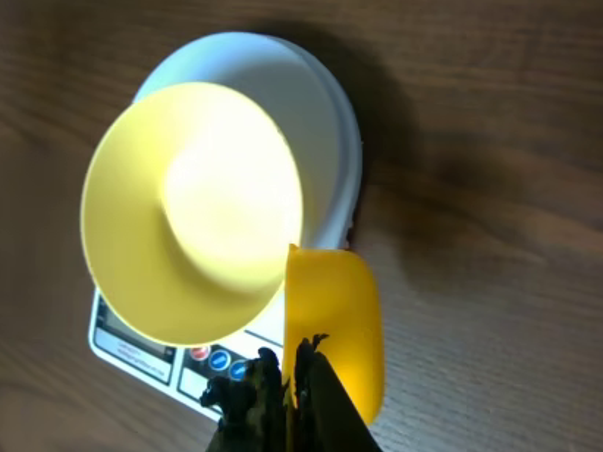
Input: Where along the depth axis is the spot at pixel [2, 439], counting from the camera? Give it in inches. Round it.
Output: About 14in
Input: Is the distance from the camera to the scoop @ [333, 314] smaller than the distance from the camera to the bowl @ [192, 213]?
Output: Yes
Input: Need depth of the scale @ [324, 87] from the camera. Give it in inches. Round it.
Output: About 9in
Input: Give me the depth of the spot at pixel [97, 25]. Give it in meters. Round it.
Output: About 0.35m
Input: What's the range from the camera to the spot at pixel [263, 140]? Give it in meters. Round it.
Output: About 0.21m
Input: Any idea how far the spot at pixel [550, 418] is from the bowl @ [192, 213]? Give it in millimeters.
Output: About 200mm
